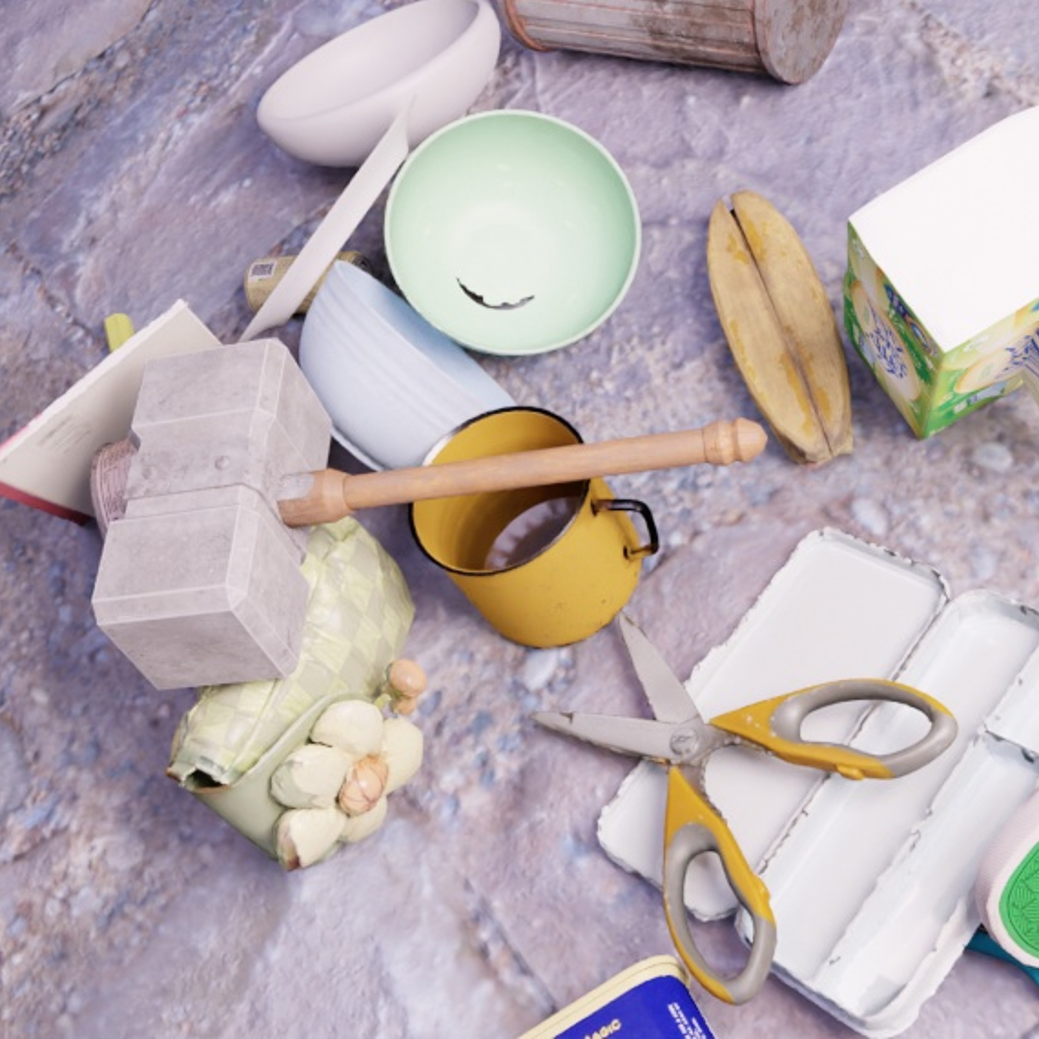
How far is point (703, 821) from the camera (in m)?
0.78
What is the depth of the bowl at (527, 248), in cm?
100.9
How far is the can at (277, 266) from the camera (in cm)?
110.8
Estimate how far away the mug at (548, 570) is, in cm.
88.4
